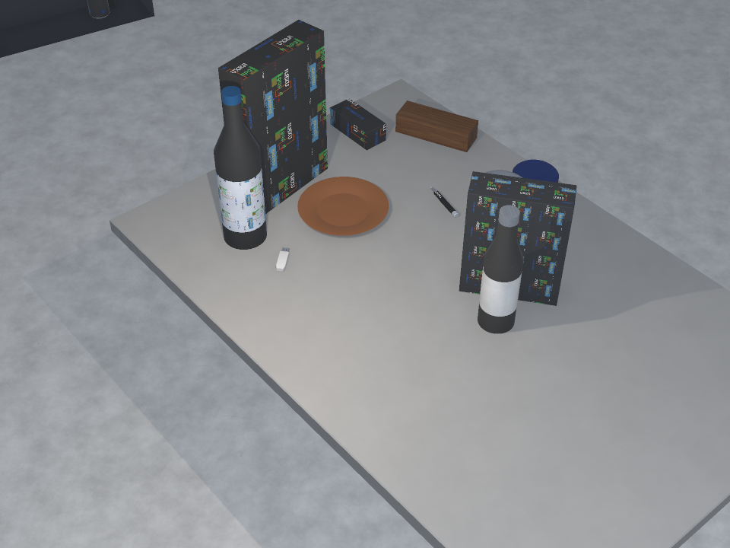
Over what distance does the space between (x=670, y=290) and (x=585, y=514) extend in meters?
0.48

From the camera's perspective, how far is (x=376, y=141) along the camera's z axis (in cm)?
206.5

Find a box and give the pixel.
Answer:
(284, 106)

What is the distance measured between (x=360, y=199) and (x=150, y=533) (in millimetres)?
803

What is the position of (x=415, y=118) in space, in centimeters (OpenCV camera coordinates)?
(9.8, -30.0, 206.7)

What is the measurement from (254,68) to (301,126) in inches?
7.40

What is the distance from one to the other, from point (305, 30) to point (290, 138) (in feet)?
0.62

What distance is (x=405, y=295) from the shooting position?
5.830 ft

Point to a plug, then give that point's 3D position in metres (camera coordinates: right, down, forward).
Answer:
[282,259], at (-0.141, -0.024, 1.825)

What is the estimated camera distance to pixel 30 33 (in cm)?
348.4

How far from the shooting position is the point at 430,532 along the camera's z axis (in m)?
1.45

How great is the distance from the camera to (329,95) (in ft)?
10.67

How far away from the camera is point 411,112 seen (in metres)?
2.08

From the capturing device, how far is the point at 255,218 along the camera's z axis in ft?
5.97

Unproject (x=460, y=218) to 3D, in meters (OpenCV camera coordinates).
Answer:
(0.171, -0.099, 1.918)

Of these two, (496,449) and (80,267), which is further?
(80,267)

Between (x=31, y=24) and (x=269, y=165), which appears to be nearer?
(x=269, y=165)

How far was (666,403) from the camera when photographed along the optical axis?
161.4cm
